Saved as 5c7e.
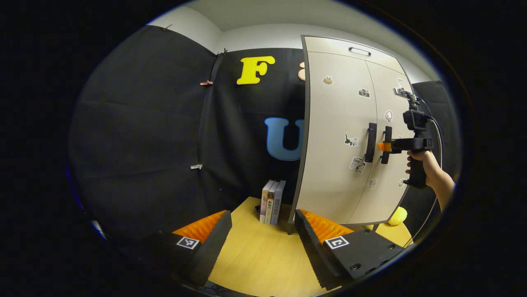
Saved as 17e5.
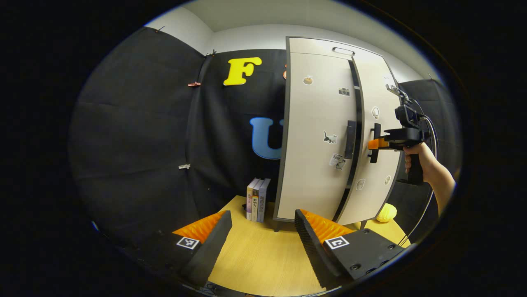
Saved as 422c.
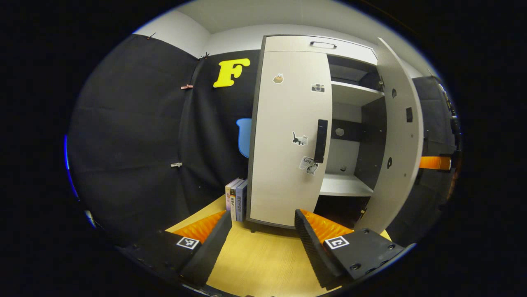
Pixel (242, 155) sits 90.6 cm from the camera.
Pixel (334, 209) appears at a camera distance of 57.1 cm.
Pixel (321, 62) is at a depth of 34.8 cm.
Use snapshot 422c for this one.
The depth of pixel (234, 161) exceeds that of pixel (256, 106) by 49.1 cm.
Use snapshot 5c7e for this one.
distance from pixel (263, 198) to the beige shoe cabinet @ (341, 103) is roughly 57.9 cm
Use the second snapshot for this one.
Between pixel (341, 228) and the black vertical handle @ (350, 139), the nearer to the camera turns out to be pixel (341, 228).
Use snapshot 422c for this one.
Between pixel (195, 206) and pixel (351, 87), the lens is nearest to pixel (351, 87).
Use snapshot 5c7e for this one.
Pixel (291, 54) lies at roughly 73.9 cm from the camera.
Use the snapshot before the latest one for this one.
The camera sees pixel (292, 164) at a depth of 46.3 cm.
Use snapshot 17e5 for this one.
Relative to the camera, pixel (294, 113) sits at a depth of 43.4 cm.
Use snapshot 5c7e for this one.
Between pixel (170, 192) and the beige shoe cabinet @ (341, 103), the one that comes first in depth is the beige shoe cabinet @ (341, 103).
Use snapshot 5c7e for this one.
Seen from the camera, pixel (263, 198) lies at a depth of 60.9 cm.
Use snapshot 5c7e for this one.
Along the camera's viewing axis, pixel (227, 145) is 92.6 cm out.
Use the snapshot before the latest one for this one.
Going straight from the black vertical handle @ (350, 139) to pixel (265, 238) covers 60.9 cm.
